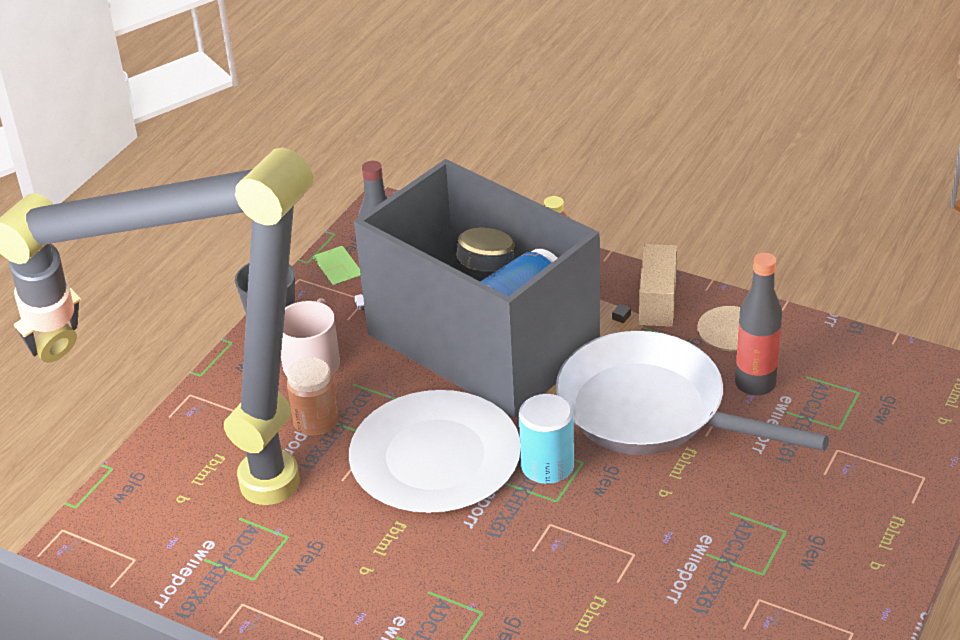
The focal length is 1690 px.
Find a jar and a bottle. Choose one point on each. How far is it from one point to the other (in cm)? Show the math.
Jar: pixel (312, 396), depth ≈ 239.6 cm
Bottle: pixel (759, 331), depth ≈ 239.2 cm
Offset across the image ≈ 64.0 cm
Depth offset = 239.6 − 239.2 = 0.4 cm
Straight-line distance = √(offset across the image² + depth offset²) = √(64.0² + 0.4²) = 64.0 cm
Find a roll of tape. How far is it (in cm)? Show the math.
Pixel: (55, 343)
Edges: (37, 350), (76, 337)
Size in pixels = √((76 − 37)² + (350 − 337)²) = 41 px
True size ≈ 6.1 cm
Distance from the camera = focal length × true size ÷ size in pixels = 1690 × 6.1 ÷ 41 = 251.4 cm
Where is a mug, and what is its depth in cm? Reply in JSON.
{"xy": [310, 334], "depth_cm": 258.9}
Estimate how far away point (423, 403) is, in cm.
247.8
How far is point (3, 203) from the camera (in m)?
4.061
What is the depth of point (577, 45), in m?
4.476
